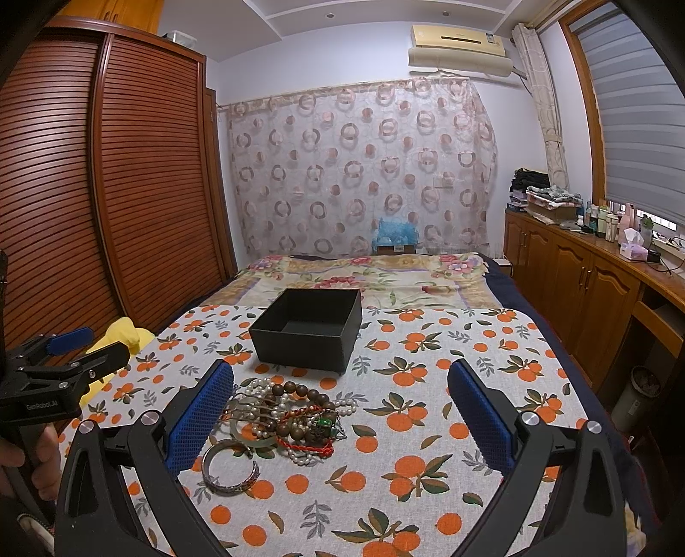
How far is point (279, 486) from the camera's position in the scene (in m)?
0.184

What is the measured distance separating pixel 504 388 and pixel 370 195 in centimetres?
203.2

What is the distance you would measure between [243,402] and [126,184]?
1.009 m

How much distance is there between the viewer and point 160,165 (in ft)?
2.907

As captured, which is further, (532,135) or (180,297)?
(532,135)

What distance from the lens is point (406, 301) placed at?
1061 mm

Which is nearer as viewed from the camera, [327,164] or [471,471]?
[471,471]

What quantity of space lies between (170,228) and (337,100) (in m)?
1.665

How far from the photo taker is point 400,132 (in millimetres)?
1815

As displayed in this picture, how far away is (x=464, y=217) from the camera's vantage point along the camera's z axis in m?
1.955

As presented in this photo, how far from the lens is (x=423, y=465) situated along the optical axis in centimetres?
19.2

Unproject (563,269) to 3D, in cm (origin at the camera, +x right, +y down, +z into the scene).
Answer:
(129.0, -11.4, 112.5)

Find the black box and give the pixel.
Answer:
(308, 330)

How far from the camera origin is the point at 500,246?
2.014 m

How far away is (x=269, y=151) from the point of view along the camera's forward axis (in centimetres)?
201.8

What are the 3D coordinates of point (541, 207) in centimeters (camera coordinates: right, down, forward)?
(133.4, -54.4, 132.4)

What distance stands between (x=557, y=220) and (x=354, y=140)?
1635mm

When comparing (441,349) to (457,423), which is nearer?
(457,423)
